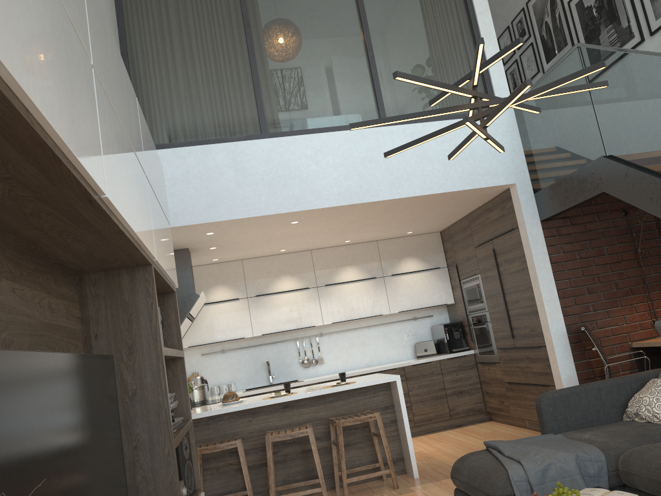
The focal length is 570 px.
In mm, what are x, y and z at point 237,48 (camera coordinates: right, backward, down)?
(-860, -5315, -1855)

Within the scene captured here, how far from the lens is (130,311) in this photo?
245 cm

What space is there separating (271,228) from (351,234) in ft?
4.32

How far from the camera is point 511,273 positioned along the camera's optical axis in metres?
5.78

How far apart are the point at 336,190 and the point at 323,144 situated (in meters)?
0.45

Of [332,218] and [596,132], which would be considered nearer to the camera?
[596,132]

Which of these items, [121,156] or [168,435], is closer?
[121,156]

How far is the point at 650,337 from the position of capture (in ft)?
17.6

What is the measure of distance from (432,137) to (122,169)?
1.48m

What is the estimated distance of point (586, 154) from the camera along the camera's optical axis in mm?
4694

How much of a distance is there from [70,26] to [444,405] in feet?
20.4

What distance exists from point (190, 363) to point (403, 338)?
2.71 m

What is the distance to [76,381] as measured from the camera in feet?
5.66

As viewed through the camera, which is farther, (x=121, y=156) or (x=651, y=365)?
(x=651, y=365)

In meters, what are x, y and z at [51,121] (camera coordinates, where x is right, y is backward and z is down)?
(-0.53, -1.09, -0.24)

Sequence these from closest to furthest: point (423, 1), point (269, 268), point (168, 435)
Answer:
1. point (168, 435)
2. point (423, 1)
3. point (269, 268)

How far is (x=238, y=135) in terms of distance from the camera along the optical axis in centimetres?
515

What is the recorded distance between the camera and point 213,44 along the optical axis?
5287mm

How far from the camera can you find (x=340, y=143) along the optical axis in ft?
17.2

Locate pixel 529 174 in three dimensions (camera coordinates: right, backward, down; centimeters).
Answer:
(194, -557, -72)

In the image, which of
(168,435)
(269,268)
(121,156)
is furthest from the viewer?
(269,268)

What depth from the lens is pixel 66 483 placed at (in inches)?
58.9

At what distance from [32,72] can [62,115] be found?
0.18 metres
